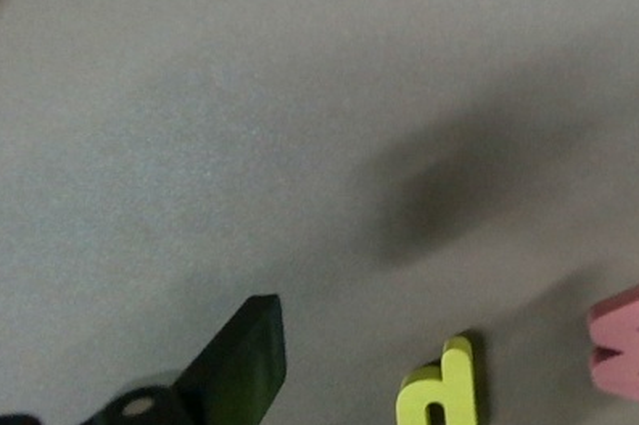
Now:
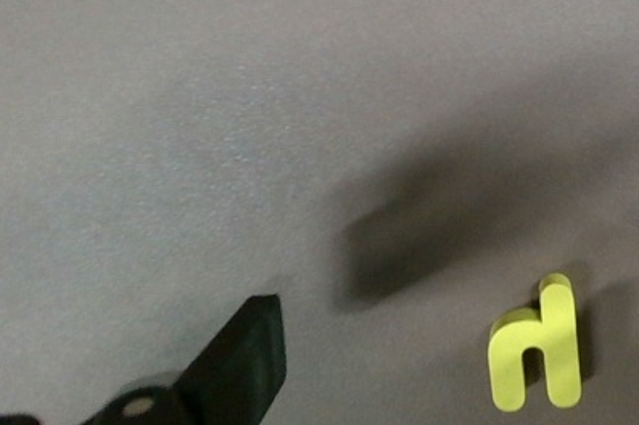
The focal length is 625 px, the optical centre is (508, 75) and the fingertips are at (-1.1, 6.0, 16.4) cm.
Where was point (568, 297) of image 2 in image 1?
[466, 361]
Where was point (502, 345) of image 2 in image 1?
[408, 399]
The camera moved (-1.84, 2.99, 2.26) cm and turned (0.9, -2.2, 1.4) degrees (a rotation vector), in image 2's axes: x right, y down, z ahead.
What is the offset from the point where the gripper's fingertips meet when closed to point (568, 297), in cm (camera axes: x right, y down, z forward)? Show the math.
Same point in image 1: (466, 361)
Lens distortion: small
Corrected for the turn = (466, 361) rotated by (-0.9, 2.2, -1.4) degrees = (497, 373)
Parallax in y = 373 − 297 = 76 px
Pixels from centre = 373 − 75 = 298 px
Depth = (focal length × move down − pixels from centre × move ahead) ÷ parallax = (625 × 2.99 − 298 × 2.26) ÷ 76 = (1868.75 − 673.48) ÷ 76 = 1195.27 ÷ 76 = 15.7 cm
Right of the camera = (x − centre x) × depth ÷ focal length = (568 − 508) × 15.7 ÷ 625 = 1.5 cm
Down from the camera = (y − centre y) × depth ÷ focal length = (297 − 75) × 15.7 ÷ 625 = 5.6 cm
Offset = (right, down, depth) − fingertips = (1.5, 5.6, 15.7) − (-1.1, 6.0, 16.4) = (2.6, -0.4, -0.7) cm
Between the fingers? maybe
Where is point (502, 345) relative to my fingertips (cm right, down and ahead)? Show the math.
Same point in image 1: (408, 399)
Lens distortion: small
Corrected for the turn = (408, 399) rotated by (-0.9, 2.2, -1.4) degrees = (440, 412)
Parallax in y = 412 − 345 = 67 px
Pixels from centre = 412 − 75 = 337 px
Depth = (focal length × move down − pixels from centre × move ahead) ÷ parallax = (625 × 2.99 − 337 × 2.26) ÷ 67 = (1868.75 − 761.62) ÷ 67 = 1107.13 ÷ 67 = 16.5 cm
Right of the camera = (x − centre x) × depth ÷ focal length = (502 − 508) × 16.5 ÷ 625 = -0.2 cm
Down from the camera = (y − centre y) × depth ÷ focal length = (345 − 75) × 16.5 ÷ 625 = 7.1 cm
Offset = (right, down, depth) − fingertips = (-0.2, 7.1, 16.5) − (-1.1, 6.0, 16.4) = (0.9, 1.1, 0.1) cm
Between the fingers? maybe
